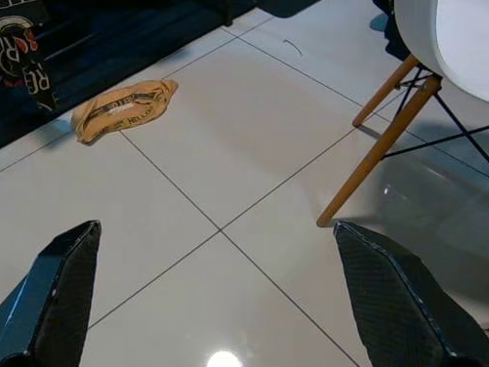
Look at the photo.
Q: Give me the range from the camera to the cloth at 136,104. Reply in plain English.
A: It's roughly 124 centimetres from the lens.
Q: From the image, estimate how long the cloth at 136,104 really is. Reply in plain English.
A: I make the cloth at 136,104 about 35 centimetres.
